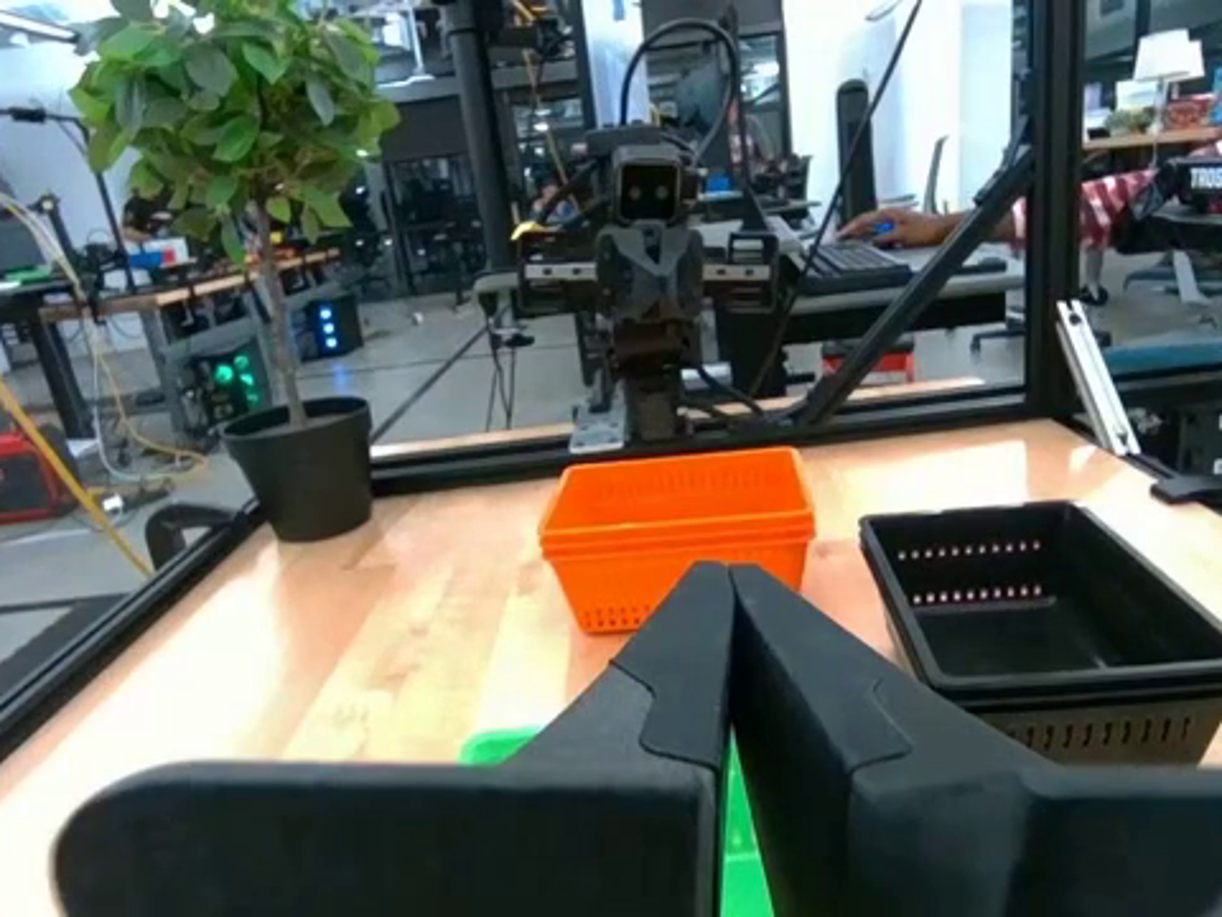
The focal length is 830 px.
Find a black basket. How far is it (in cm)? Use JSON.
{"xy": [1050, 632], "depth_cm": 41.8}
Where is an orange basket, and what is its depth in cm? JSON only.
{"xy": [703, 497], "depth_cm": 56.2}
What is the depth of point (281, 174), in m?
0.609
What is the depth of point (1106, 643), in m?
0.383
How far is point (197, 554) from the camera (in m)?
0.643
